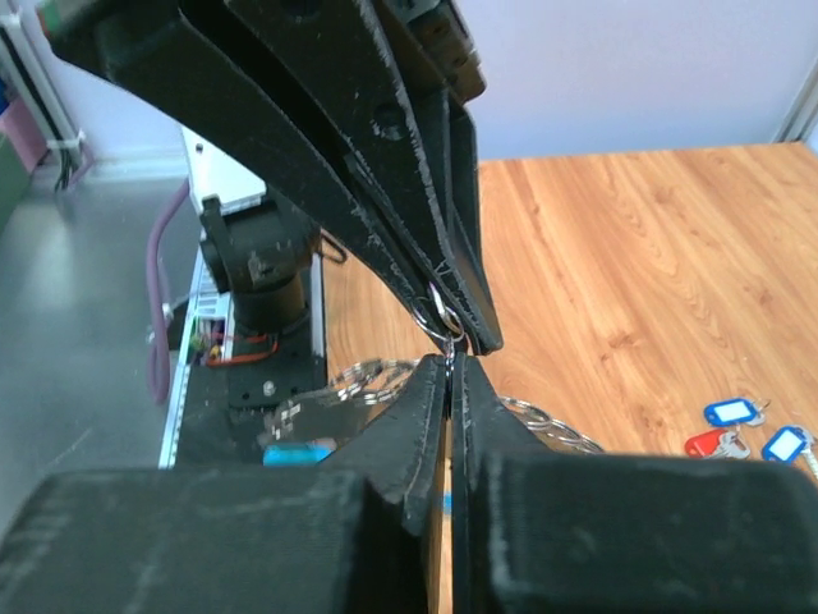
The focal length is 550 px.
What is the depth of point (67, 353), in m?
0.49
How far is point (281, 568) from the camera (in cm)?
3.0
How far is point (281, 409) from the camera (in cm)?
44.7
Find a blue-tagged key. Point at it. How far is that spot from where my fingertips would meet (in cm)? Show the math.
Where the fingertips would meet: at (426, 370), depth ≈ 14.9 cm
Blue-tagged key: at (730, 412), depth ≈ 48.0 cm
Forward = object depth - fingertip depth = 48.0 - 14.9 = 33.1 cm
Right of the fingertips ≈ 25.5 cm
Down from the fingertips ≈ 7.8 cm
Straight-line distance = √(forward² + right² + down²) = √(33.1² + 25.5² + 7.8²) = 42.5 cm
